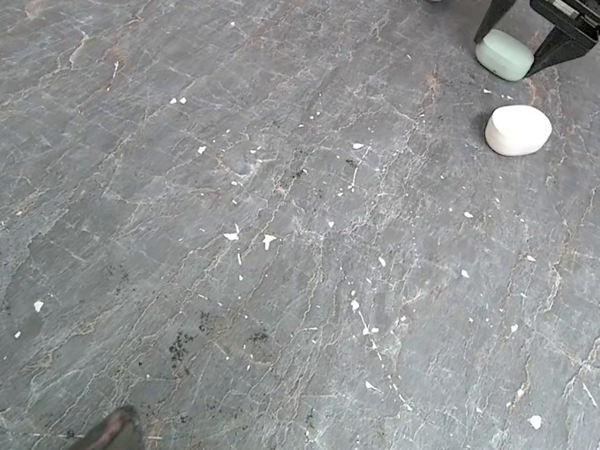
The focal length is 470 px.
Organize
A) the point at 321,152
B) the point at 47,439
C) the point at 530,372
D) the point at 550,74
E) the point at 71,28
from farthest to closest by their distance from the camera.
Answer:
1. the point at 550,74
2. the point at 71,28
3. the point at 321,152
4. the point at 530,372
5. the point at 47,439

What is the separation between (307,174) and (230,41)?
16.0 centimetres

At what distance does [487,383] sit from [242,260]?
0.18 metres

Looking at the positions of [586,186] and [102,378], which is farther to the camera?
[586,186]

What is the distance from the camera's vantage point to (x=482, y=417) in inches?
11.34

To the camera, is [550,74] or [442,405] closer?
[442,405]

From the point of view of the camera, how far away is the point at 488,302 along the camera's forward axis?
327mm

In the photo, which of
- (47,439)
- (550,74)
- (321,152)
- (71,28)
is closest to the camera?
(47,439)

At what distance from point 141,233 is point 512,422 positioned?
0.857 ft

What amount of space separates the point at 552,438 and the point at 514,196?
0.573ft

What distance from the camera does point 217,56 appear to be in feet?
1.42

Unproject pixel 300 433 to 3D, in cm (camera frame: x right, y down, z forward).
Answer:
(0.4, 10.6, 28.1)

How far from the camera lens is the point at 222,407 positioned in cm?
28.6

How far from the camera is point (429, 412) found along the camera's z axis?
288 millimetres

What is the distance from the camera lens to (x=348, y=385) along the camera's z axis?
0.966 ft

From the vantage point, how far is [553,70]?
476 mm

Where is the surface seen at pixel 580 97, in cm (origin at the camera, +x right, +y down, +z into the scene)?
(30.1, -12.7, 45.5)

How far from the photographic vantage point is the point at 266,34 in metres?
0.46

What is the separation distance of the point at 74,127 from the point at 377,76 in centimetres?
25.4

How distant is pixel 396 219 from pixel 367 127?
0.294ft

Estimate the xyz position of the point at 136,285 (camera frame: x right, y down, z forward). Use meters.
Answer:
(-0.096, 0.032, 0.319)

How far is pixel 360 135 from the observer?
399 mm

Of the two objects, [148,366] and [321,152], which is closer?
[148,366]
